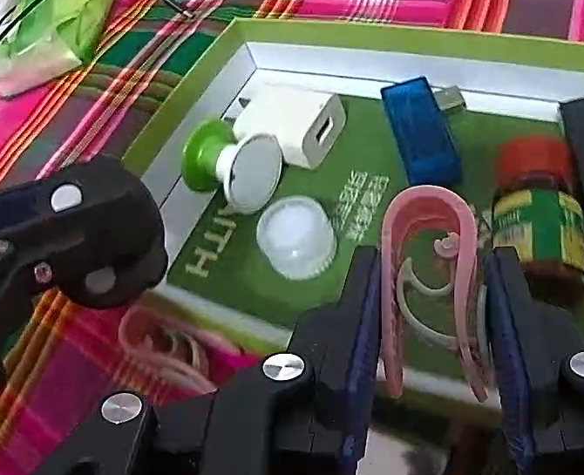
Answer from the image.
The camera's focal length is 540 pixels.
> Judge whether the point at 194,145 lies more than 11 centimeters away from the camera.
yes
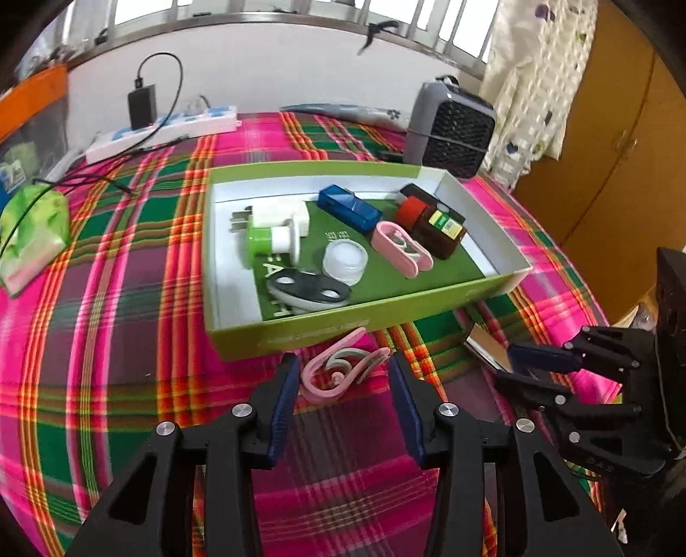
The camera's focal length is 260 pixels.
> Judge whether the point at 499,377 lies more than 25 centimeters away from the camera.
no
